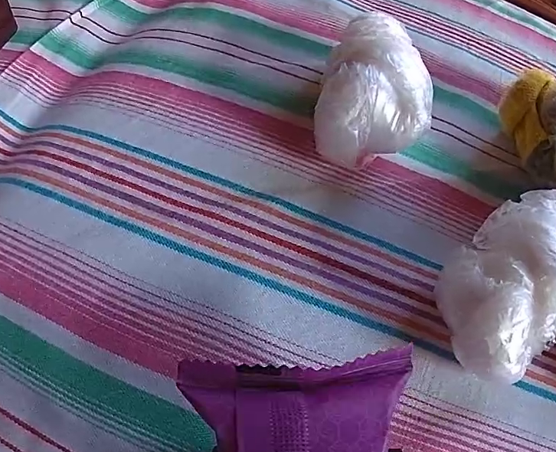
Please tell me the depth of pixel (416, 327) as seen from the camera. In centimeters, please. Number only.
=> 14.3
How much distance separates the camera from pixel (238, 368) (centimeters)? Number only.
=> 9.9
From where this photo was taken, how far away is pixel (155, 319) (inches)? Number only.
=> 5.4
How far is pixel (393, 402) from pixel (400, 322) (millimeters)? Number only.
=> 50
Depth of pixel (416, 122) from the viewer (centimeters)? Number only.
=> 15.8
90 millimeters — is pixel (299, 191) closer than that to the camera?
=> No
